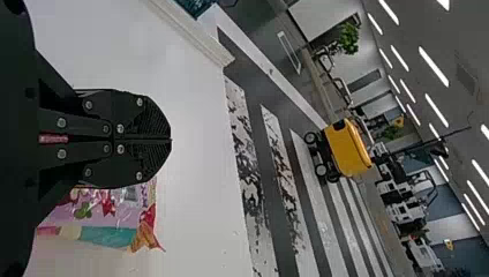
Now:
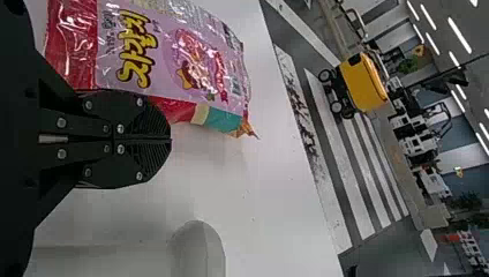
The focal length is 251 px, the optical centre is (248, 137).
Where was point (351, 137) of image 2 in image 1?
[336, 202]
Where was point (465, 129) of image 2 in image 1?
[450, 199]
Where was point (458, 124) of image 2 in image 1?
[443, 192]
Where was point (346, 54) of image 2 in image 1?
[333, 118]
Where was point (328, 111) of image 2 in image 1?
[312, 173]
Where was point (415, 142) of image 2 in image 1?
[402, 209]
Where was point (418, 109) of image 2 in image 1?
[403, 175]
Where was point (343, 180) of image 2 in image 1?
[325, 250]
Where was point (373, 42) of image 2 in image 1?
[359, 108]
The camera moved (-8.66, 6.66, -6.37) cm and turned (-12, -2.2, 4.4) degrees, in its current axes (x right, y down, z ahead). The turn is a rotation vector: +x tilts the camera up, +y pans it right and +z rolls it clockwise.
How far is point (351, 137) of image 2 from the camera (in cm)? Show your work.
Same point in image 1: (336, 202)
Lens distortion: small
With the camera's turn undone = (336, 202) rotated by (12, 2.2, -4.4) degrees = (347, 141)
Disparity in x = 347 - 351 = -4 px, too small to triangulate
Depth ~ 387.8 cm
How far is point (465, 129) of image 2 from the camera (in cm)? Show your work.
Same point in image 1: (450, 199)
Lens distortion: small
With the camera's turn undone = (450, 199) rotated by (12, 2.2, -4.4) degrees = (464, 130)
Disparity in x = 464 - 465 = -1 px, too small to triangulate
Depth ~ 1142.2 cm
